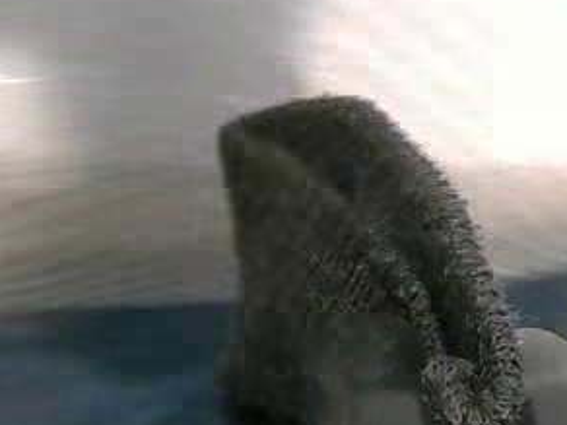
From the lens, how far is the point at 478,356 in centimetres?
7.4

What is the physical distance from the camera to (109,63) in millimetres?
193

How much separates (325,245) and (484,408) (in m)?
0.042

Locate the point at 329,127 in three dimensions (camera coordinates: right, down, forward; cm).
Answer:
(0.7, -1.2, 11.5)

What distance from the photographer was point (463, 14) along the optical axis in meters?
0.208

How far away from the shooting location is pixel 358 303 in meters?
0.093

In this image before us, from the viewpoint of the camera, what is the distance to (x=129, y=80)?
0.650 feet

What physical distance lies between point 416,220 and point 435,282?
0.010 meters

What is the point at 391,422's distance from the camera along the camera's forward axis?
0.065 meters

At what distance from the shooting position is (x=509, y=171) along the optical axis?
0.257 metres

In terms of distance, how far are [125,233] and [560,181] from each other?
14.6 cm

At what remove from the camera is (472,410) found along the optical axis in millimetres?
69

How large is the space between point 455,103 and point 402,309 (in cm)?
15.4

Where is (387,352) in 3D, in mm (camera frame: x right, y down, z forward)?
(11, 14, 79)

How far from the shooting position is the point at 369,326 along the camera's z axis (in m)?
0.085

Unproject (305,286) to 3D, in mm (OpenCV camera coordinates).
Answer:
(3, 11, 113)

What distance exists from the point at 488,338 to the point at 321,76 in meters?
0.145
